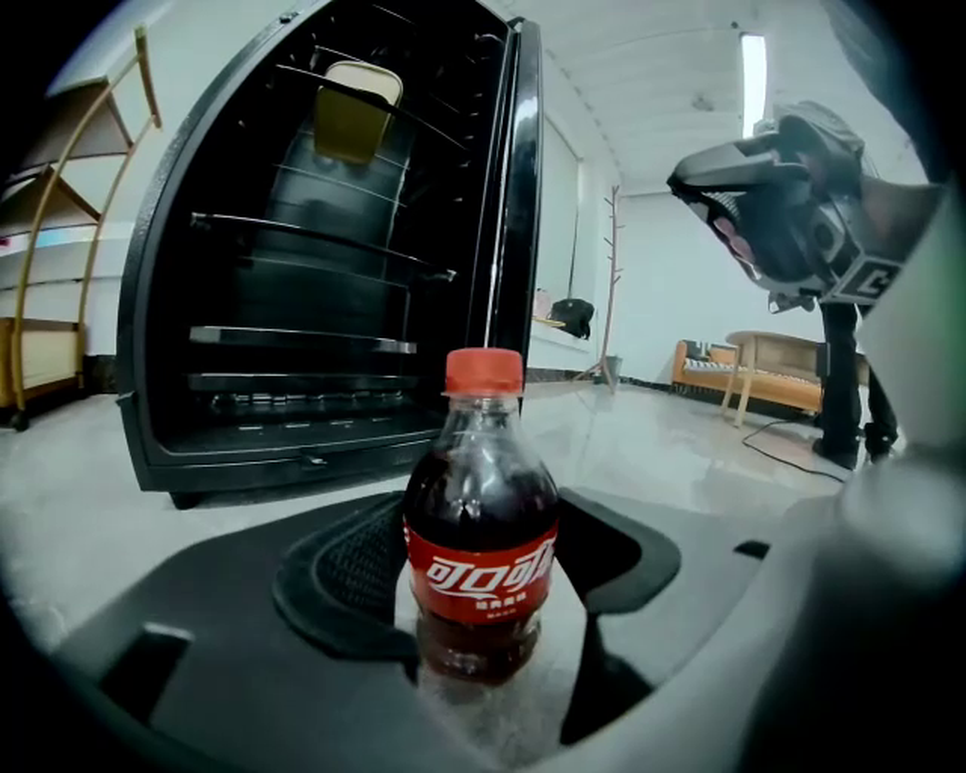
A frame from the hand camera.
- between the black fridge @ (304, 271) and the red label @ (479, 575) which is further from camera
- the black fridge
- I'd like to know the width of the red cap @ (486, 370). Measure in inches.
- 0.9 inches
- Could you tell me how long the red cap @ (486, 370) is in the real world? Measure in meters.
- 0.036 meters
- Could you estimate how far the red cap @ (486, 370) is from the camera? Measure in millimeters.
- 103 millimeters
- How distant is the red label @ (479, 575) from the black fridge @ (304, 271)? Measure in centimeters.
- 41.9 centimeters
